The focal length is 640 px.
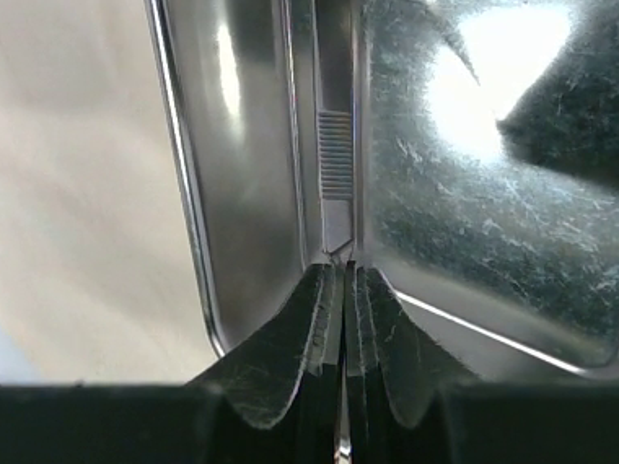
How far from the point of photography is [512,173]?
16.8cm

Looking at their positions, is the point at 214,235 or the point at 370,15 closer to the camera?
the point at 370,15

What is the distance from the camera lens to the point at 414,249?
0.674 ft

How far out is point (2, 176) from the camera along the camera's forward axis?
15.28 inches

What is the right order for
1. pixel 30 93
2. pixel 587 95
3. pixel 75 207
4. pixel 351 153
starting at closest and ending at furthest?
pixel 587 95
pixel 351 153
pixel 30 93
pixel 75 207

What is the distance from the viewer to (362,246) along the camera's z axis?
0.22 m

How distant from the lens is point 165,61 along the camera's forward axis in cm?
16.8

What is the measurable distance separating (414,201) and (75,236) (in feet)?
0.76

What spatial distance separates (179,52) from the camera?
0.552 ft

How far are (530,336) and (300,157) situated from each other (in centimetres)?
9.4

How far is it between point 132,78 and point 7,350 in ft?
1.35

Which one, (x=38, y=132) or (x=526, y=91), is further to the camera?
(x=38, y=132)

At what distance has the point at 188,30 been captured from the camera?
0.17 metres

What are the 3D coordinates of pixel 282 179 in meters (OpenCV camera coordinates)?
(-0.009, -0.018, 0.219)

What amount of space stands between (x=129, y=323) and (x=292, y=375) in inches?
12.21

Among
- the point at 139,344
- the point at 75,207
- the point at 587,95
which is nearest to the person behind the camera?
the point at 587,95

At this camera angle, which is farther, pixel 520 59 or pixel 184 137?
pixel 184 137

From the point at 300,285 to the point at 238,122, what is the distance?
0.08 meters

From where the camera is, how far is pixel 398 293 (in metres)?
0.22

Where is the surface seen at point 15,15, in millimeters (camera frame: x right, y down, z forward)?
(-131, -97, 287)

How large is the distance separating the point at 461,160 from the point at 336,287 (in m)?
0.07

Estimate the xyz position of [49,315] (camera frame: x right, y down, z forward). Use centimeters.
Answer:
(-17.8, 5.6, 45.5)

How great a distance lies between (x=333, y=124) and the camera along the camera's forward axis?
0.655 feet
